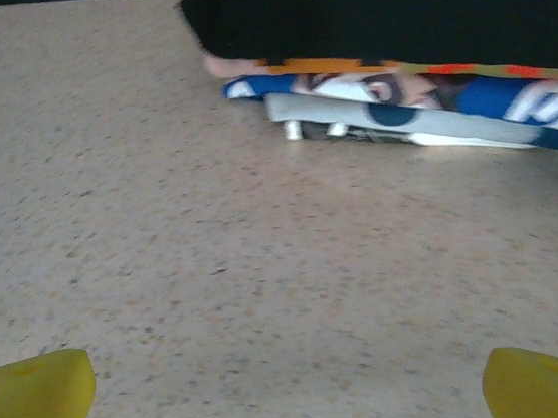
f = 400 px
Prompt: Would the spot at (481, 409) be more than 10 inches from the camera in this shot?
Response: No

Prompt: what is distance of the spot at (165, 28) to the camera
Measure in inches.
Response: 14.4 inches

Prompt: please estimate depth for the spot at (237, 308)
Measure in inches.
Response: 7.2 inches

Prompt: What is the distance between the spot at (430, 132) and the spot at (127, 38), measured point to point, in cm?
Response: 28.1 centimeters

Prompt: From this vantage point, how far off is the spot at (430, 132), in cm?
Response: 22.6 centimeters

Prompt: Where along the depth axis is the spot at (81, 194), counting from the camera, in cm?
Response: 23.5 centimeters

